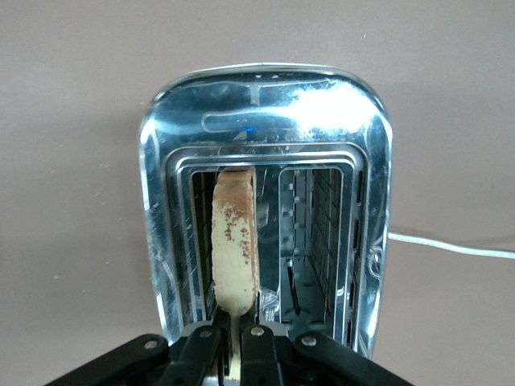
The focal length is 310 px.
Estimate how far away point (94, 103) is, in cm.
34.1
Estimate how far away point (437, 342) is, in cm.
43.7
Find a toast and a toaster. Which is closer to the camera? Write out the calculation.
Toast: at (235, 241), depth: about 14.1 cm
Toaster: at (265, 104), depth: about 16.8 cm
Comparison: 14.1 < 16.8
Closer to the camera: toast
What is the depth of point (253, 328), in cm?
11.9
